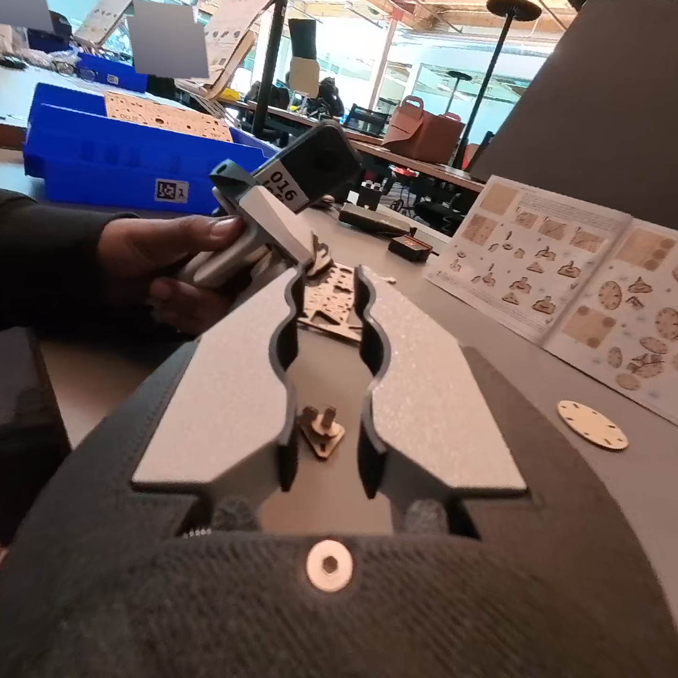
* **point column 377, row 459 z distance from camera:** 7 centimetres
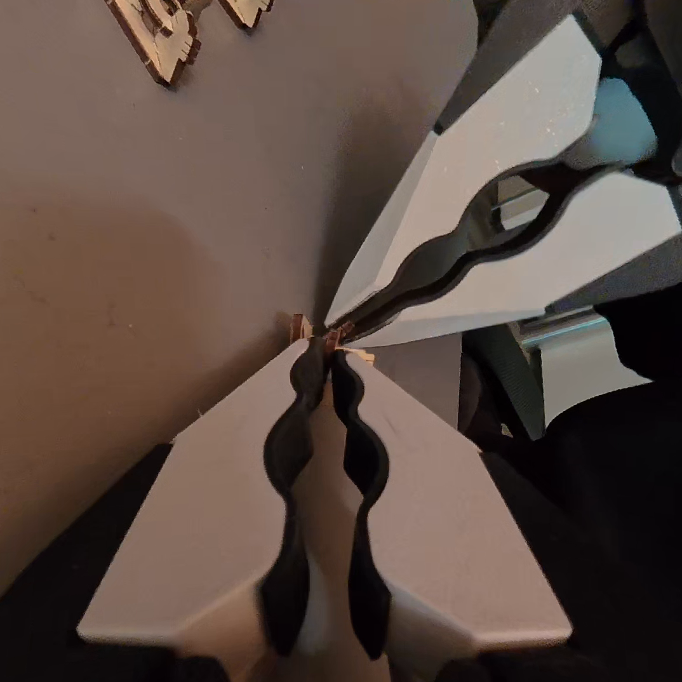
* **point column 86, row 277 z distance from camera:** 12 centimetres
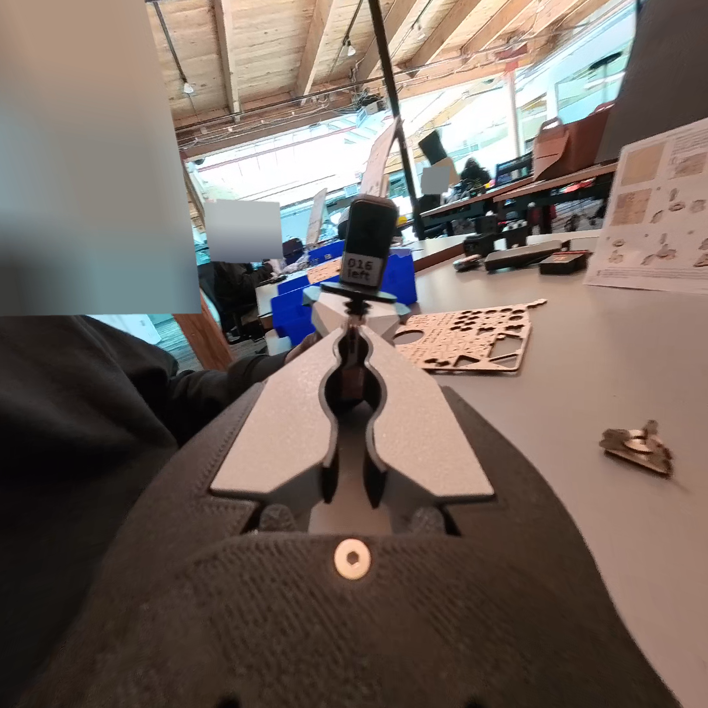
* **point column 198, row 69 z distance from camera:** 407 centimetres
